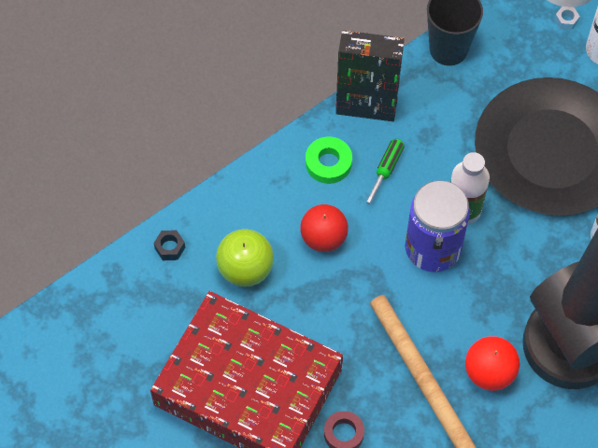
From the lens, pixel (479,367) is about 2.1 m away.
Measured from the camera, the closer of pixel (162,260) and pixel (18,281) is pixel (162,260).
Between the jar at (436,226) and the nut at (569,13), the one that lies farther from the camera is the nut.
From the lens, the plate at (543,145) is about 2.3 m away.
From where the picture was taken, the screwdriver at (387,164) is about 2.2 m away.
